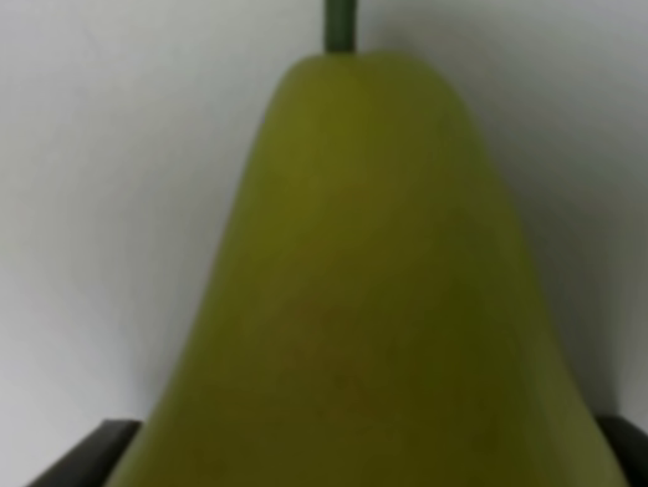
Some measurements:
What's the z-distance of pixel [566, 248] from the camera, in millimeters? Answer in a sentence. The range from the camera to pixel [566, 248] is 107 mm.
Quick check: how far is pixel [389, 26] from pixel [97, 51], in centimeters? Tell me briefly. Straight-line distance, pixel [389, 26] to pixel [97, 51]: 3.8 cm.
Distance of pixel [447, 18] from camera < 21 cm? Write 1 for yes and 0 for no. 1
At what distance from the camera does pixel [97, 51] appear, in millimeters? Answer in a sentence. In this image, the depth of pixel [97, 51] is roughly 99 mm.
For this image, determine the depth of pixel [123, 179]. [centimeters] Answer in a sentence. From where the picture was taken, pixel [123, 179] is about 10.9 cm away.
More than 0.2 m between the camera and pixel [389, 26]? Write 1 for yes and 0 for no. 0
